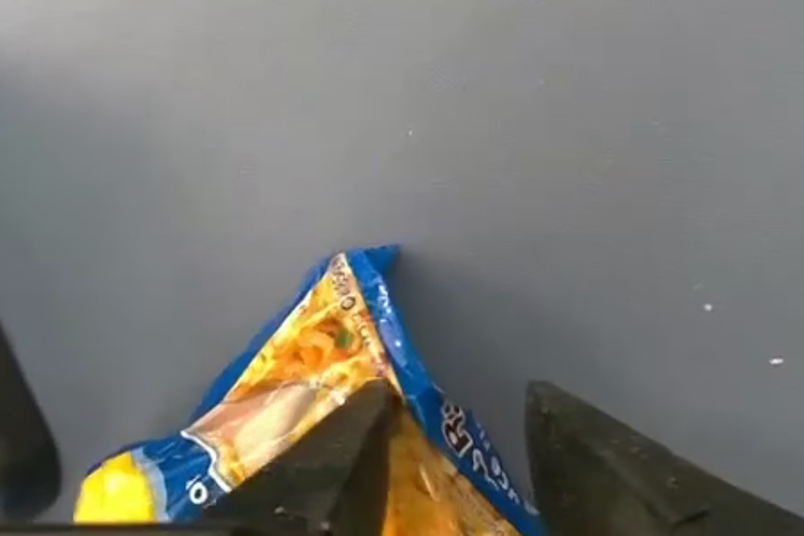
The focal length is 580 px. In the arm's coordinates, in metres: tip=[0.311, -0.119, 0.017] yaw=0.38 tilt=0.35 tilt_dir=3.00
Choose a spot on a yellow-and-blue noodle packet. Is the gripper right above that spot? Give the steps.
Yellow-and-blue noodle packet: at (429, 526)
Going straight down, the gripper lands at: (460, 404)
Gap right in the picture ≈ -0.002 m
Gap up in the picture ≈ -0.018 m
Picture right, in the arm's axes = (cos(yaw), sin(yaw)) = (cos(0.38), sin(0.38)) = (0.929, 0.371)
Picture up, in the arm's axes = (-sin(yaw), cos(yaw)) = (-0.371, 0.929)
Move = gap right · picture right + gap up · picture up = -0.002 · (0.929, 0.371) + (-0.018) · (-0.371, 0.929) = (0.005, -0.017) m
Goal = tip + move = (0.311, -0.119) + (0.005, -0.017) = (0.316, -0.136) m
Distance to move = √(0.005² + (-0.017)²) = 0.018 m
Lined up (within 0.02 m)? 0.018 < 0.02, so yes
